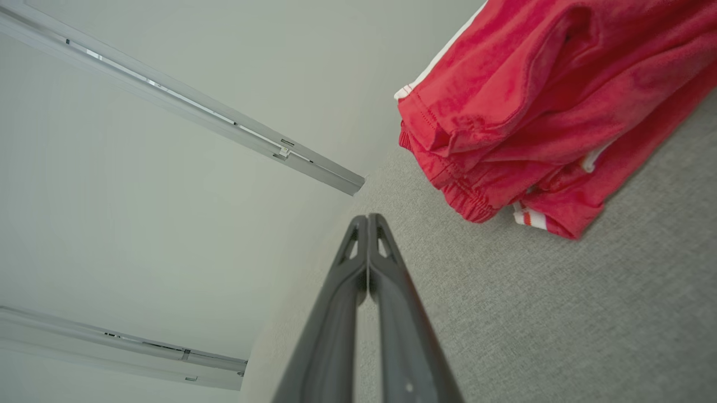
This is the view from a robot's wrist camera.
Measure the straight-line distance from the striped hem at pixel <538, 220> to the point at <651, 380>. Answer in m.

0.083

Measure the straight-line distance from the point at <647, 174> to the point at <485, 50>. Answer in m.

0.115

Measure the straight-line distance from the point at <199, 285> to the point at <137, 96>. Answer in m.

0.670

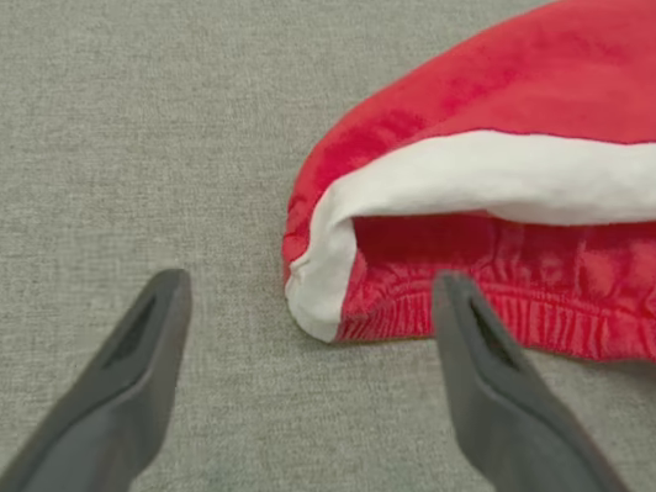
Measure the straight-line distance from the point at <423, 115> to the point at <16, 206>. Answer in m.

0.132

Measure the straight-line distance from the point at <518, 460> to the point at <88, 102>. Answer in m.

0.203

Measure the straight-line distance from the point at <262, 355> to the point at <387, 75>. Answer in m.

0.140

